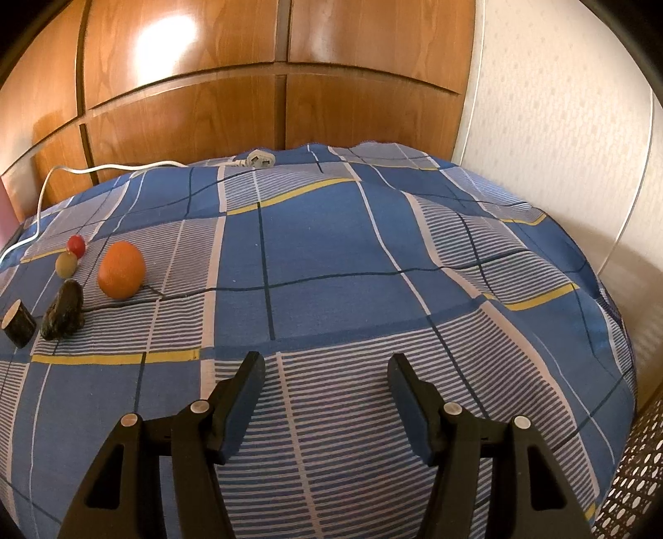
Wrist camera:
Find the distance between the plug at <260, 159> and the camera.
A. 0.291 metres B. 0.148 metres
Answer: A
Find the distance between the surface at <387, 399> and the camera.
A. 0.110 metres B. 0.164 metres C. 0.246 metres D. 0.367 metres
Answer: A
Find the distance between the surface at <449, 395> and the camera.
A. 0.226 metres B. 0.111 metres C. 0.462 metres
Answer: B
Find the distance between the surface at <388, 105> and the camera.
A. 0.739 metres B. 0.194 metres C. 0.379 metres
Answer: C
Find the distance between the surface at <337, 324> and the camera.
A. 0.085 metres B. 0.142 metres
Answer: B
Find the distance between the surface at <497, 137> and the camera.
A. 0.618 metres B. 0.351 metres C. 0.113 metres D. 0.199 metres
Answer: B
